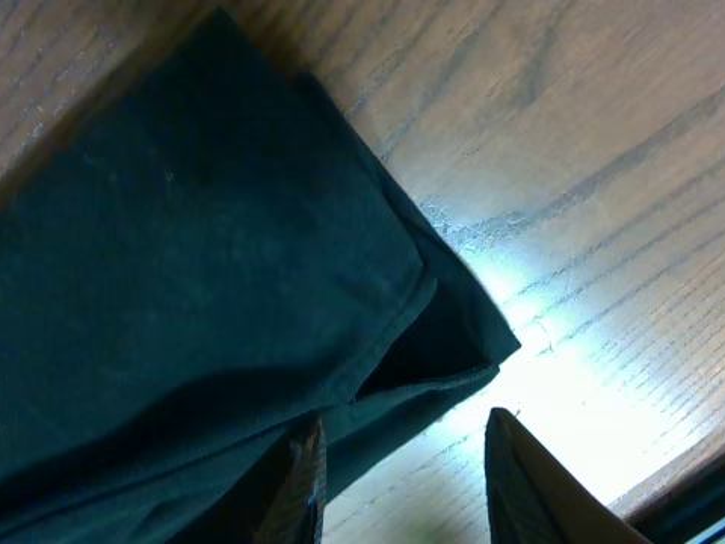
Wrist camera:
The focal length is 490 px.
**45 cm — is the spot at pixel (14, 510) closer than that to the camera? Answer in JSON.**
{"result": true}

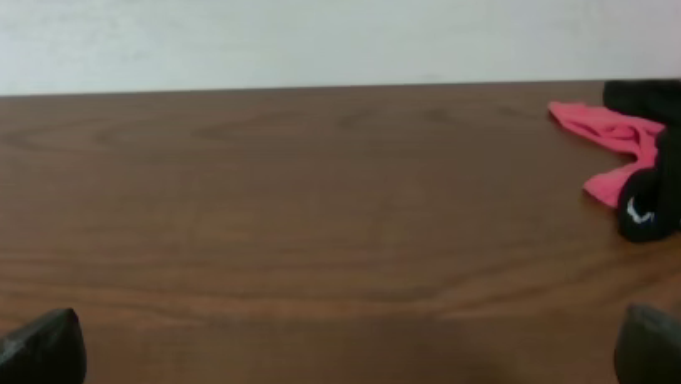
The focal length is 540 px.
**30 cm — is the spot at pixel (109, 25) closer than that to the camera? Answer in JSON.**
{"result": false}

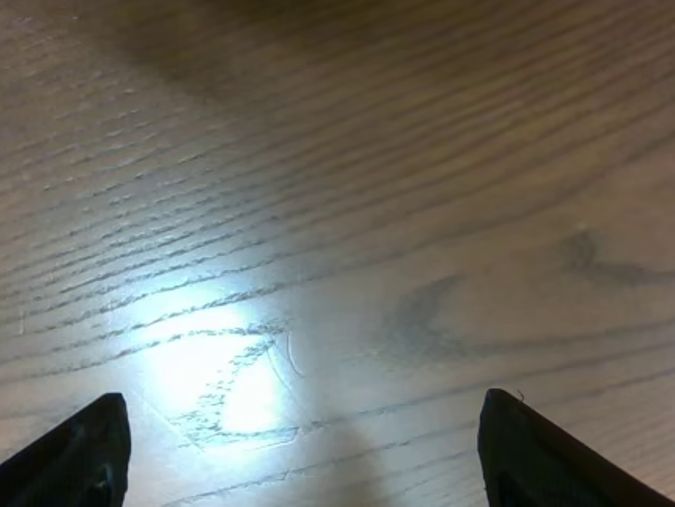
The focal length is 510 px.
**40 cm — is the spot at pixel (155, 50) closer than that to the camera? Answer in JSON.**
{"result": true}

